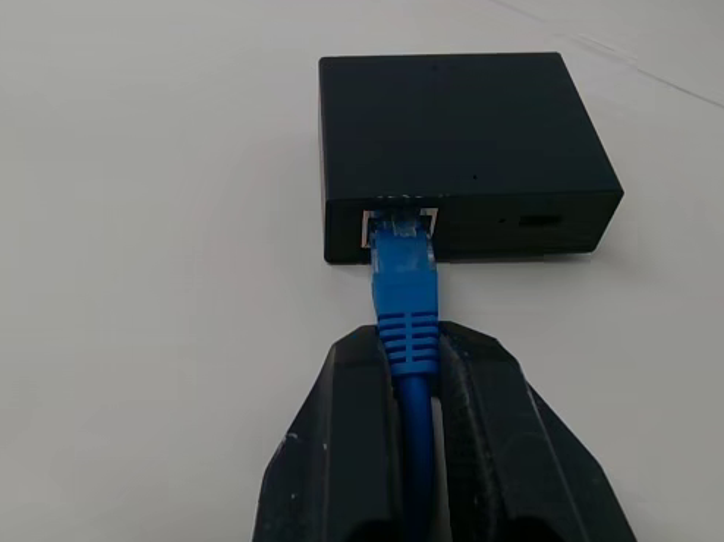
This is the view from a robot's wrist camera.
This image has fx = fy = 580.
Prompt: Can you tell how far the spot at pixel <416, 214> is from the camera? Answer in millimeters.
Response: Close to 114mm.

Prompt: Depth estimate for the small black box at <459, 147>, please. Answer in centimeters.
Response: It's about 11.9cm away.

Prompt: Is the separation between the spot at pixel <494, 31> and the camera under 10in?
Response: yes

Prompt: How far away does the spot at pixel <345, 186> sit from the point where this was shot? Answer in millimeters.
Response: Approximately 112mm.

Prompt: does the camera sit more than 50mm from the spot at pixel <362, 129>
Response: yes

